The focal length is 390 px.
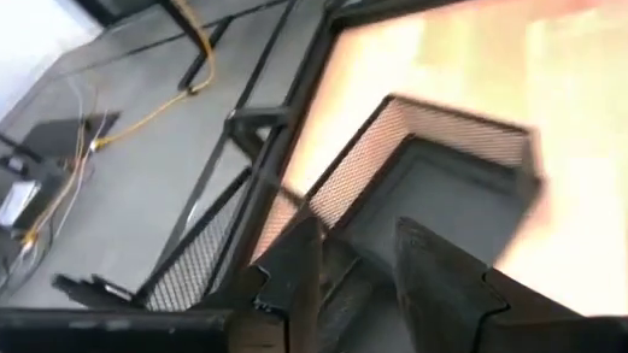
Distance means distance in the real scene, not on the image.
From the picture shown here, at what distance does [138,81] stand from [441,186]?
127.69 inches

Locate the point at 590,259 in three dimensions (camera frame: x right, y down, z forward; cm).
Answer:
(14.3, 4.3, 19.7)

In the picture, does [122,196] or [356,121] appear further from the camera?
[122,196]

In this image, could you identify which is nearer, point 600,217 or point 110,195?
point 600,217

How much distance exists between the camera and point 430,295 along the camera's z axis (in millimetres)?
78

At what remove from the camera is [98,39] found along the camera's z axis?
433.0cm

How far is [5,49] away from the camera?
3.744 meters

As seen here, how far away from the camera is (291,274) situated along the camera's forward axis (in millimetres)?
70

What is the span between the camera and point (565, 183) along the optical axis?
225mm

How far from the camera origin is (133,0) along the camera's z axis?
409.1 centimetres

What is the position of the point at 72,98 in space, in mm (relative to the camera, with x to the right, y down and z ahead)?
(-2199, -717, 3567)

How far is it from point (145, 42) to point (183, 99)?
143.6 centimetres

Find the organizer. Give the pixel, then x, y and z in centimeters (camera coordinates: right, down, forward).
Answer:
(440,175), at (8.6, -0.1, 26.4)

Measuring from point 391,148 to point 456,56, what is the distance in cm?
11.3

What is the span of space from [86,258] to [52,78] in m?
3.050

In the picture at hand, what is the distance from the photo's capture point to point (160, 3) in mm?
2436

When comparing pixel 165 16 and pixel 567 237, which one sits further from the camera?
pixel 165 16

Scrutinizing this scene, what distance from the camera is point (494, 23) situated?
32.8cm
